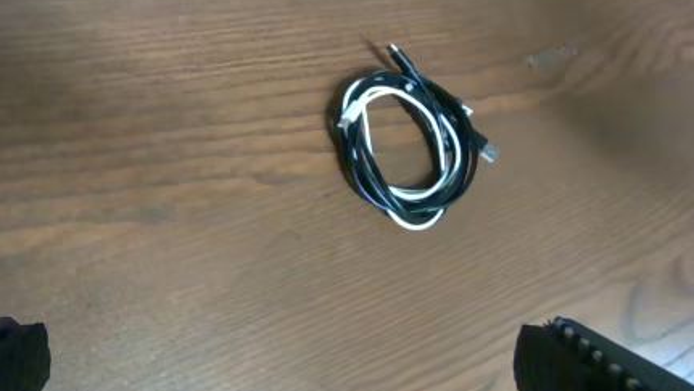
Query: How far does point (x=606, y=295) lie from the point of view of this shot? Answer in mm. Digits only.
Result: 479
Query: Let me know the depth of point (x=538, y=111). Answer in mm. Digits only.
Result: 501
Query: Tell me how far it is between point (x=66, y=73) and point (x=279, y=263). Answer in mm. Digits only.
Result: 176
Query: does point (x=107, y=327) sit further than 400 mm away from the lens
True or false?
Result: False
